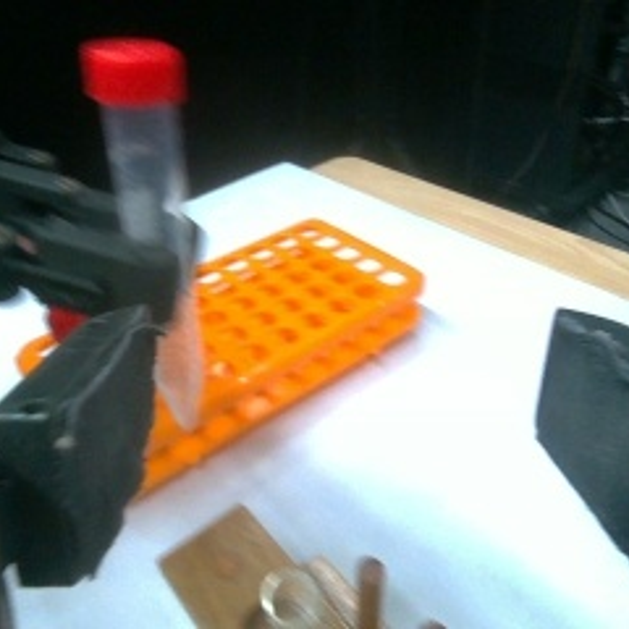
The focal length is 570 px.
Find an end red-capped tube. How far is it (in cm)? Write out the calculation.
Location: (134, 72)
Opposite edges: (82, 72), (184, 72)
Span in the image = 184 - 82 = 102 px
Real span ≈ 2.3 cm
Depth = focal length · real span / span in the image = 570 · 2.3 / 102 = 12.9 cm
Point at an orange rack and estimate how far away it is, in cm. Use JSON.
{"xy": [307, 297], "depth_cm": 36.8}
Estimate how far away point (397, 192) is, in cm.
61.6
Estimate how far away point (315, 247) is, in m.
0.41
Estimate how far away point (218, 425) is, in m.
0.32
